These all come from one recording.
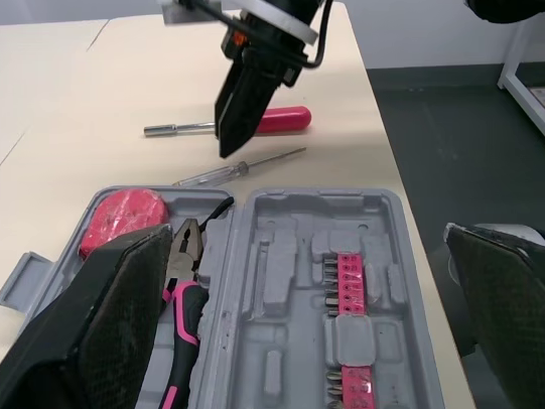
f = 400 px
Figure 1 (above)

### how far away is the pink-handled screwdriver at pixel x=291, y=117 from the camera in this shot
39.4 cm

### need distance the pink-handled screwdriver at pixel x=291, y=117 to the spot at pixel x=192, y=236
16.8 cm

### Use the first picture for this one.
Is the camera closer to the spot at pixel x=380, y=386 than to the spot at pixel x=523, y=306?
No

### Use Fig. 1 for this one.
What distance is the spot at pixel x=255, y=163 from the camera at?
37.4 cm

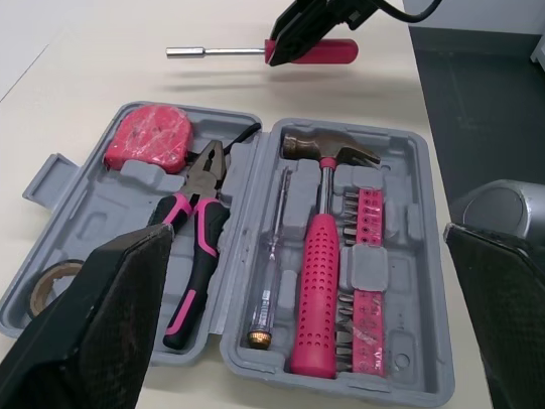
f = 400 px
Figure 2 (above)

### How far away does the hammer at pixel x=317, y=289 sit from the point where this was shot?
22.6 cm

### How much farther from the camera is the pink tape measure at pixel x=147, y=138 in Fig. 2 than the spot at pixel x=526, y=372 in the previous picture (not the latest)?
22.7 cm

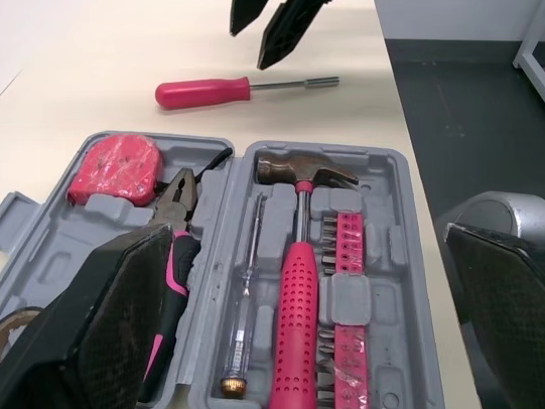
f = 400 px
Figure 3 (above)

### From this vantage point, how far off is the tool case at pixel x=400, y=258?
23.5 cm

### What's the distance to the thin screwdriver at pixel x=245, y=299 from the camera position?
22.4 cm

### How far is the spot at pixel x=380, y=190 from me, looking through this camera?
28.8 cm

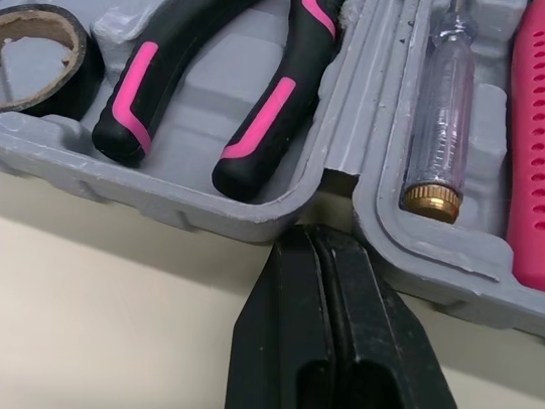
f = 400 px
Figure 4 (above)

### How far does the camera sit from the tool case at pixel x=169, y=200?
8.2 cm

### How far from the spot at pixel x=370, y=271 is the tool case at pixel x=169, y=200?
4.2 cm

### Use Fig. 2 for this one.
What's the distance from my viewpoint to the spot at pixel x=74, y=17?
46.7 cm

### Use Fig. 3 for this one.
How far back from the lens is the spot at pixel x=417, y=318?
20.7 cm

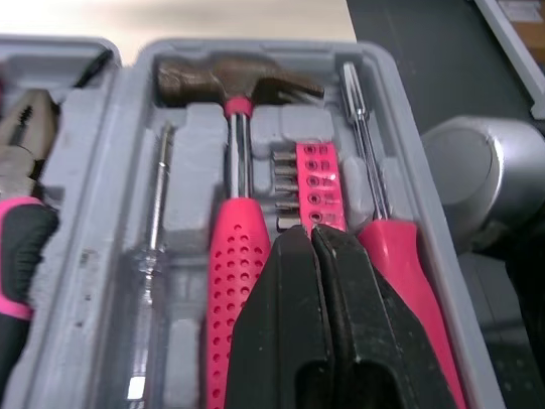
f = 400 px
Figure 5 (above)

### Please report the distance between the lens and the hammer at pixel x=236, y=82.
16.9 cm

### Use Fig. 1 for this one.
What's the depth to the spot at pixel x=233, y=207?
30.5 cm

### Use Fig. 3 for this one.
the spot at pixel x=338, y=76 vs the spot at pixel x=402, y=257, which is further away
The spot at pixel x=338, y=76

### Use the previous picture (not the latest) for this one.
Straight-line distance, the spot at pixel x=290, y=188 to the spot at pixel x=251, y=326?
3.0 cm

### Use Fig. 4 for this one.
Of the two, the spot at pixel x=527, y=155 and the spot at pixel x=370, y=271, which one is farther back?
The spot at pixel x=527, y=155

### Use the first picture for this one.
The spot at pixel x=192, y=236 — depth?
29.2 cm

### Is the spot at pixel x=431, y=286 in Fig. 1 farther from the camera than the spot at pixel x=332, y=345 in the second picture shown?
Yes

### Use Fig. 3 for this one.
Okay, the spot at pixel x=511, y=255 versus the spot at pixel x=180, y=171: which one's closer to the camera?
The spot at pixel x=511, y=255

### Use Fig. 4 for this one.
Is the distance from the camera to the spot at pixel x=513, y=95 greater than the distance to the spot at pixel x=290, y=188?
Yes

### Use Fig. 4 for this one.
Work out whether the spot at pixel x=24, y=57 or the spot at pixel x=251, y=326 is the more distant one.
The spot at pixel x=24, y=57

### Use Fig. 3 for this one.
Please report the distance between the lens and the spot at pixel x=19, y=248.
24.1 cm

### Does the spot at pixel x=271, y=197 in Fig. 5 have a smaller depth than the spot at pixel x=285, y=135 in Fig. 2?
Yes

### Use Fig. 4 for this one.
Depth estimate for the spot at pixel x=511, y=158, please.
10.4 cm

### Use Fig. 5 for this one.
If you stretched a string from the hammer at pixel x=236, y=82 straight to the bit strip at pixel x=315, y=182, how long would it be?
5.9 cm

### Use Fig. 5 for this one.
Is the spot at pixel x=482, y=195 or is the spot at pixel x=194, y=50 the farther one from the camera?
The spot at pixel x=482, y=195

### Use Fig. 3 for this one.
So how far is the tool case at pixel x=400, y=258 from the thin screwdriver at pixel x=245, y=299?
9.4 cm

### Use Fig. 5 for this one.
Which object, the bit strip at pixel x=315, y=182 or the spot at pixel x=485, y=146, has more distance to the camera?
The spot at pixel x=485, y=146

